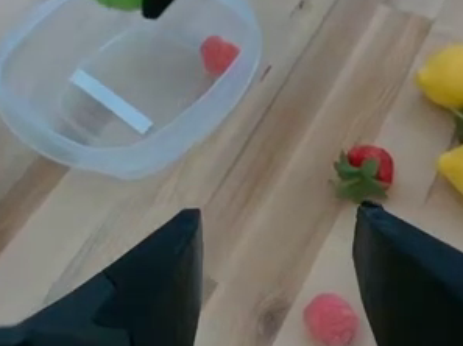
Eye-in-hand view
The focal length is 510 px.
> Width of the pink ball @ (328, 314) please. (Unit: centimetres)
~2.9 centimetres
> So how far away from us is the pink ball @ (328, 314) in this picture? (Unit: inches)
~10.4 inches
